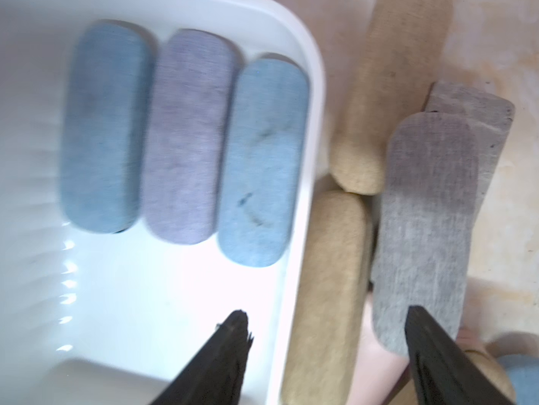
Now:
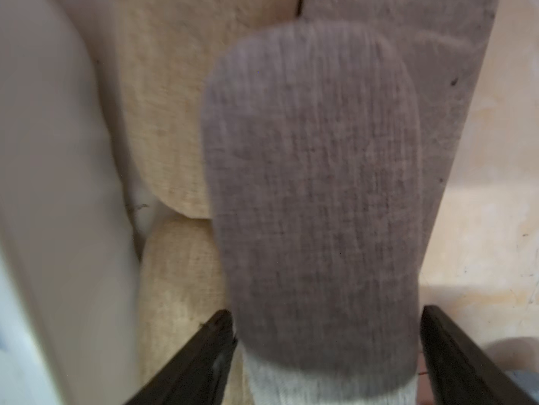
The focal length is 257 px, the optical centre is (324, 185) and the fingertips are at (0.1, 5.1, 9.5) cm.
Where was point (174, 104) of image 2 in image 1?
[365, 134]
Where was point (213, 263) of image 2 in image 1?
[360, 214]
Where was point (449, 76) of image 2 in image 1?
[490, 143]
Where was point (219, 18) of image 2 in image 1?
[395, 104]
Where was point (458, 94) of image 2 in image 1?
[494, 152]
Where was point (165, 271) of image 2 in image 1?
[329, 216]
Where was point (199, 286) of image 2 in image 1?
[351, 224]
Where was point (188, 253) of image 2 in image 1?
[345, 208]
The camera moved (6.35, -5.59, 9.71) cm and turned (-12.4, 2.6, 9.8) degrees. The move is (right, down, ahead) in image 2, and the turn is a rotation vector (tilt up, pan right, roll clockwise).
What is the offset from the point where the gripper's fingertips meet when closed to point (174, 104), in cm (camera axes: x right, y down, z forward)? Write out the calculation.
Same point in image 1: (365, 134)
Lens distortion: small
Corrected for the turn = (365, 134) rotated by (12.4, -2.6, -9.8) degrees = (341, 67)
Shift in x = 341 - 174 = 167 px
Pixels from centre = 341 - 324 = 17 px
Depth = (focal length · move right - pixels from centre · move ahead) / shift = (257 · 6.35 - 17 · 9.71) / 167 = (1631.95 - 165.07) / 167 = 1466.88 / 167 = 8.8 cm
Right of the camera ≈ -5.1 cm
Down from the camera ≈ -2.6 cm
Offset = (right, down, depth) - fingertips = (-5.1, -2.6, 8.8) - (0.1, 5.1, 9.5) = (-5.2, -7.7, -0.7) cm
If I closed now, would that point be between the fingertips? no
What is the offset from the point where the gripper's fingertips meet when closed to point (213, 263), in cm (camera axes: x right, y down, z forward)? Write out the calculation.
Same point in image 1: (360, 214)
Lens distortion: small
Corrected for the turn = (360, 214) rotated by (12.4, -2.6, -9.8) degrees = (348, 153)
Shift in x = 348 - 213 = 135 px
Pixels from centre = 348 - 324 = 24 px
Depth = (focal length · move right - pixels from centre · move ahead) / shift = (257 · 6.35 - 24 · 9.71) / 135 = (1631.95 - 233.04) / 135 = 1398.91 / 135 = 10.4 cm
Right of the camera ≈ -4.5 cm
Down from the camera ≈ 3.0 cm
Offset = (right, down, depth) - fingertips = (-4.5, 3.0, 10.4) - (0.1, 5.1, 9.5) = (-4.6, -2.1, 0.9) cm
If I closed now, would that point be between the fingertips? no
